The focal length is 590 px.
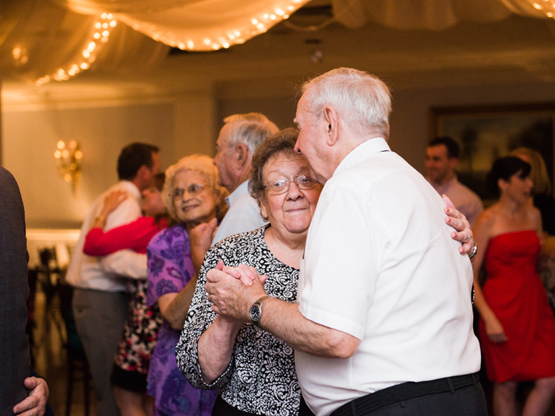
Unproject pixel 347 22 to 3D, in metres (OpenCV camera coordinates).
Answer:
(0.47, -1.25, 3.94)

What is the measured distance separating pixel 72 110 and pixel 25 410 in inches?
398

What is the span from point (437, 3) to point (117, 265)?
250 cm

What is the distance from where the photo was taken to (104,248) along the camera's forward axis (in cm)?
369

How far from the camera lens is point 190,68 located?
9.04 meters

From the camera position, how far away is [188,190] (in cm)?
300

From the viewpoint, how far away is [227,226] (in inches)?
97.4

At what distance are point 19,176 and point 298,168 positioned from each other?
1065 cm

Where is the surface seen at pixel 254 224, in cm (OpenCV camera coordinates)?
(-10, 7, 246)

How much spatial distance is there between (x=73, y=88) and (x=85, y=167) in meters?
1.39

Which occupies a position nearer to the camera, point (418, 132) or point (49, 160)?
point (418, 132)

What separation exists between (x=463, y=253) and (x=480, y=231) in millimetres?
2551

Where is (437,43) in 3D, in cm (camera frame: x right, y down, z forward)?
(203, -209, 739)

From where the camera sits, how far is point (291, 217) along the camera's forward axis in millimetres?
1909

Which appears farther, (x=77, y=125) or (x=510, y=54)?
(x=77, y=125)

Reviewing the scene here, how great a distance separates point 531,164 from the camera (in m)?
4.49

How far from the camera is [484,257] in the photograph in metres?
4.06

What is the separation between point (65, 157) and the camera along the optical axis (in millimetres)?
10712

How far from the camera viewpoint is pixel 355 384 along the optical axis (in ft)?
4.62

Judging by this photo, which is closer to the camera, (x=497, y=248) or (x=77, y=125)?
(x=497, y=248)

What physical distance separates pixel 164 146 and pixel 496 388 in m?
7.34

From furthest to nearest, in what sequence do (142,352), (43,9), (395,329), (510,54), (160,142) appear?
(160,142)
(510,54)
(43,9)
(142,352)
(395,329)

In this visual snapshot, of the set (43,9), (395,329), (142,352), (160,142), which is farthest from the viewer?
(160,142)
